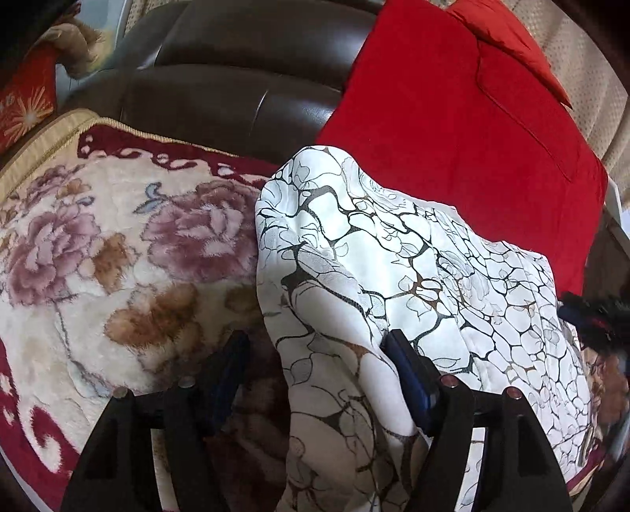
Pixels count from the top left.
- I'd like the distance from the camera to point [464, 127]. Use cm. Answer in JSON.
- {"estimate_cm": 33.1}
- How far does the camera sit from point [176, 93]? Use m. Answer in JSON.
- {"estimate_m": 0.306}
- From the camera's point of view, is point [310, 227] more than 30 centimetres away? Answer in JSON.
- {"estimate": false}
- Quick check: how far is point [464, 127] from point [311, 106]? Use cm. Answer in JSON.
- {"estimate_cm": 28.6}
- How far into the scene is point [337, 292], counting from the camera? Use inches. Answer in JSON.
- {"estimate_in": 3.8}
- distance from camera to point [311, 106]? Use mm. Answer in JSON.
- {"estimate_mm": 318}
